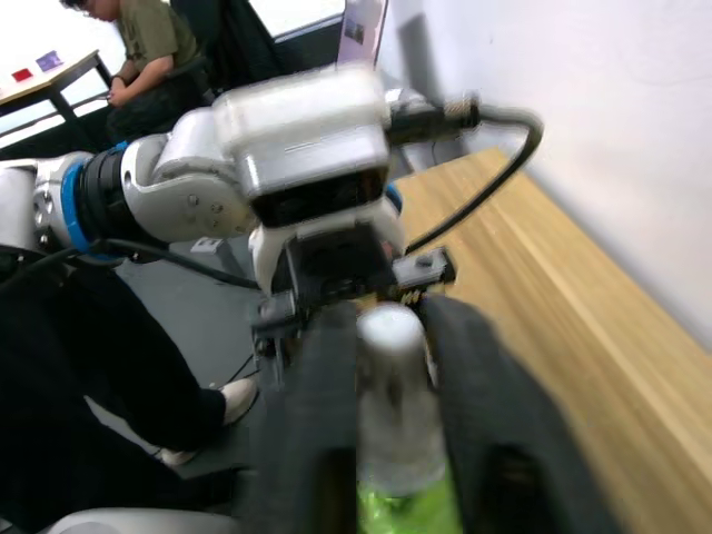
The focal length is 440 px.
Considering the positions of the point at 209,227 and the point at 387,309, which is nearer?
the point at 387,309

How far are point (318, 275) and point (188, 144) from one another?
4.84 inches

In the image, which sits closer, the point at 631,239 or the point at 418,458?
the point at 418,458

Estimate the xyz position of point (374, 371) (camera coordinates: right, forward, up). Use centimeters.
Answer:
(0.4, 9.1, -2.2)

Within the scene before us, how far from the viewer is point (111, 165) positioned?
242 mm

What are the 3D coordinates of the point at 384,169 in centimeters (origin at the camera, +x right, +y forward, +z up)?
(0.9, 12.8, 2.9)

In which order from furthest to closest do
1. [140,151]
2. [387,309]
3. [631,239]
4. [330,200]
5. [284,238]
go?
[631,239] > [140,151] > [284,238] > [330,200] > [387,309]

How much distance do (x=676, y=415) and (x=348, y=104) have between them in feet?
0.933

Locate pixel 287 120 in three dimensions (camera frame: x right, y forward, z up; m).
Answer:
(-0.017, 0.113, 0.038)

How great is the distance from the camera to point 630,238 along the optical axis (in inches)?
14.31

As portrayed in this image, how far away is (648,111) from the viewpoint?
0.974 feet

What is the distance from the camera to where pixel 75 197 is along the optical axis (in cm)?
24.5

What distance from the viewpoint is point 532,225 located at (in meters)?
0.436

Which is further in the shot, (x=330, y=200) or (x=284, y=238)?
(x=284, y=238)

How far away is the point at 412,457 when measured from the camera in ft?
0.329

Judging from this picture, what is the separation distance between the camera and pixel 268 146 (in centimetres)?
11.4

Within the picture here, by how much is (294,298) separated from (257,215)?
35 millimetres

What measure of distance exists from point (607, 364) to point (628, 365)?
1.2 centimetres

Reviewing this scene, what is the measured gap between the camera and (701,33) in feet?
0.780

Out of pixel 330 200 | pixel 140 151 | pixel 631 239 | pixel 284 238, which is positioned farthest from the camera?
pixel 631 239

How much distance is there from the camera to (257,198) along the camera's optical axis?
0.388ft

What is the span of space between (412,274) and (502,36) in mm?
459

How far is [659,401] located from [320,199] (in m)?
0.269
